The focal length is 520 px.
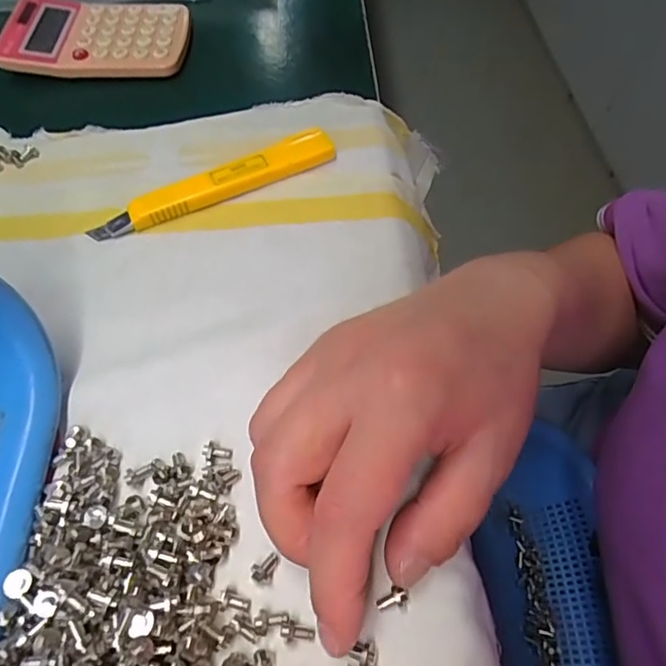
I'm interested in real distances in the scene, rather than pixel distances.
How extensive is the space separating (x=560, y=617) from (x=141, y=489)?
301mm

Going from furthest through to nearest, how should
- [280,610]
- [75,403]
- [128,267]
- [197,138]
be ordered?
[197,138] > [128,267] > [75,403] > [280,610]

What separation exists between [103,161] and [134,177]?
2.5 centimetres

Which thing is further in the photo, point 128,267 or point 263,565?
point 128,267

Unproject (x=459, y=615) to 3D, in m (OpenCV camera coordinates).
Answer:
(0.043, 0.095, 0.182)

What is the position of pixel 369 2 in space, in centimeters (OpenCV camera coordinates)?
(16.1, -146.2, 218.7)

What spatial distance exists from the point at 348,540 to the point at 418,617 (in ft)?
0.164

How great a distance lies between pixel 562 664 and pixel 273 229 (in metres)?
0.330

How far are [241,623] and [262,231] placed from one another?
0.556ft

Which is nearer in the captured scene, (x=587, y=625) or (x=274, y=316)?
(x=274, y=316)

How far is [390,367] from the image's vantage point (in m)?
0.166

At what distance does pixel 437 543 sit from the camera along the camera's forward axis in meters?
0.176

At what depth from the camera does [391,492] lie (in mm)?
157

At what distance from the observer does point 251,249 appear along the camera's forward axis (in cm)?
25.8

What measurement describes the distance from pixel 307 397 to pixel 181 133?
0.204 metres

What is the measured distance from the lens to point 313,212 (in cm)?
26.7

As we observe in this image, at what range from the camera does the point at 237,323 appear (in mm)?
238

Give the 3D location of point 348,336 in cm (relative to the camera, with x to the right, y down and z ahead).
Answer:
(0.6, 0.1, 19.2)

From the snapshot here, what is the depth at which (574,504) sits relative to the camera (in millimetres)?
365

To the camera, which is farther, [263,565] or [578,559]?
[578,559]

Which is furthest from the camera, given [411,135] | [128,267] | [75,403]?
[411,135]

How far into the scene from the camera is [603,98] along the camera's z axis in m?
1.332

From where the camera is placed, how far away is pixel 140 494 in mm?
203
